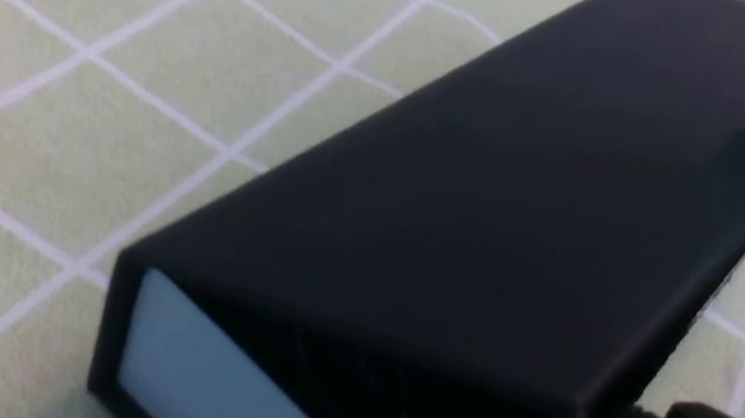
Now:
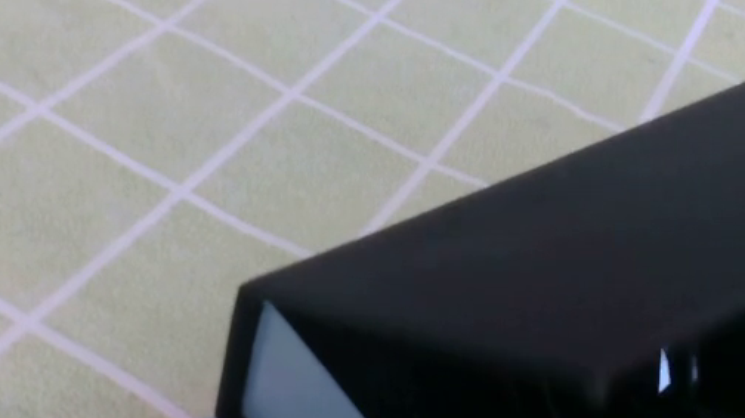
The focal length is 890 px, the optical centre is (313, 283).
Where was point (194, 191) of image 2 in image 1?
[102, 54]
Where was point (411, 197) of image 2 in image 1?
[318, 93]
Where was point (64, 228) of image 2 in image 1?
out of view
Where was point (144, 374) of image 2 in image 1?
[24, 213]
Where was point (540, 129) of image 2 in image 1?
[453, 51]
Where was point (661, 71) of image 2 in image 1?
hidden
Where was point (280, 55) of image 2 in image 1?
out of view
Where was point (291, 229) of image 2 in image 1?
[194, 105]
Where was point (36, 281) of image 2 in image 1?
out of view
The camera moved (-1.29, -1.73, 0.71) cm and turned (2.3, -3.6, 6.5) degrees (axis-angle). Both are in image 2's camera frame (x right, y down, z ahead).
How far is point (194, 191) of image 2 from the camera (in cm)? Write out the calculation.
In image 1: (102, 54)
Lens distortion: small
Corrected for the turn = (102, 54) rotated by (-2.3, 3.6, -6.5) degrees = (140, 116)
Disparity in y = 116 - 191 = -75 px
Pixels from centre = 116 - 283 = -167 px
Depth = (focal length × move down - pixels from centre × move ahead) / disparity = (890 × (-1.73) - (-167) × 0.71) / (-75) = (-1539.7 - (-118.57)) / (-75) = -1421.13 / (-75) = 18.9 cm
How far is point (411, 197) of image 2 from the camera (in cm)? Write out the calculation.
In image 1: (318, 93)
Lens distortion: small
Corrected for the turn = (318, 93) rotated by (-2.3, 3.6, -6.5) degrees = (354, 127)
Disparity in y = 127 - 197 = -70 px
Pixels from centre = 127 - 283 = -156 px
Depth = (focal length × move down - pixels from centre × move ahead) / disparity = (890 × (-1.73) - (-156) × 0.71) / (-70) = (-1539.7 - (-110.76)) / (-70) = -1428.94 / (-70) = 20.4 cm
